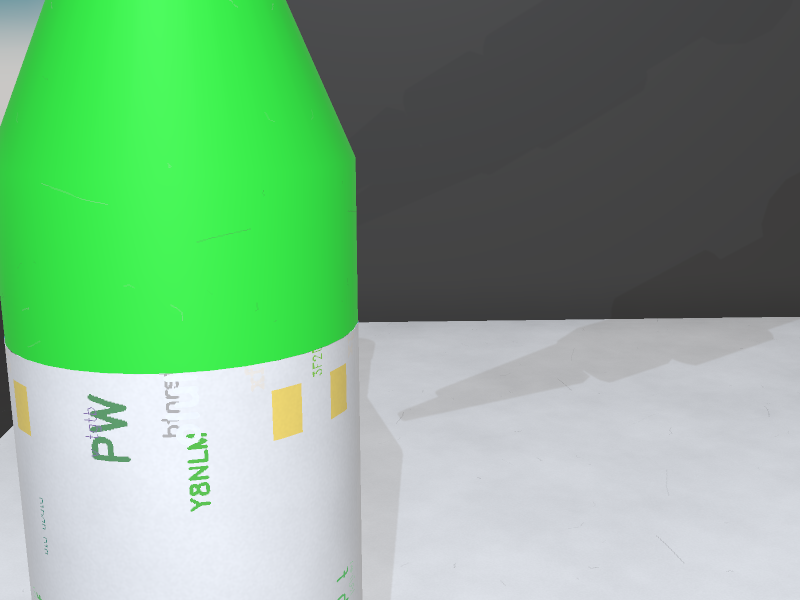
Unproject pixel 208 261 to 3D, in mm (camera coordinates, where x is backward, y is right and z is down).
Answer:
(-171, -35, -7)

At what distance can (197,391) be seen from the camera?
0.18 m

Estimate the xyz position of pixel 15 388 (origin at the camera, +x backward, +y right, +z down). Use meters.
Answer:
(-0.189, -0.077, 0.018)

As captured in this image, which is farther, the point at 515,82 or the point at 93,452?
the point at 515,82

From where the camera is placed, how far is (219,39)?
17.4 centimetres

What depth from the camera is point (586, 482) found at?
0.48 m

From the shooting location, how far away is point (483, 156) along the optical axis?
0.77 m

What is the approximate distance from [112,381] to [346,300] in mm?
50

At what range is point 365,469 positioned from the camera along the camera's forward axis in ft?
1.64

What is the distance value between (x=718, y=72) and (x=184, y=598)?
0.69 metres

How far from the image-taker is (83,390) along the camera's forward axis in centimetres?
17.6

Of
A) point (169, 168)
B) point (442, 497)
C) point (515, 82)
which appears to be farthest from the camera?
point (515, 82)

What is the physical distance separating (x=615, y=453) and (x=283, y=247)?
15.00 inches

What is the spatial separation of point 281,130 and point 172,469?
67 millimetres

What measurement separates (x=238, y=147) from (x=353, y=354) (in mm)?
55

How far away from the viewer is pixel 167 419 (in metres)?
0.18

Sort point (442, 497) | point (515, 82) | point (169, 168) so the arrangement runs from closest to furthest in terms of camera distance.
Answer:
point (169, 168)
point (442, 497)
point (515, 82)

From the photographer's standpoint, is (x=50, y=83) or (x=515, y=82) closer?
(x=50, y=83)

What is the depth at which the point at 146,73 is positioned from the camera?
169 mm

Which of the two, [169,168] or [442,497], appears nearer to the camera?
[169,168]

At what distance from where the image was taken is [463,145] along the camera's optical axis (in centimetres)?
76.5

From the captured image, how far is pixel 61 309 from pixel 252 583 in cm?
6.6

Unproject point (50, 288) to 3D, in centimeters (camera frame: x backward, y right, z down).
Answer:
(-17.4, -6.5, -0.2)
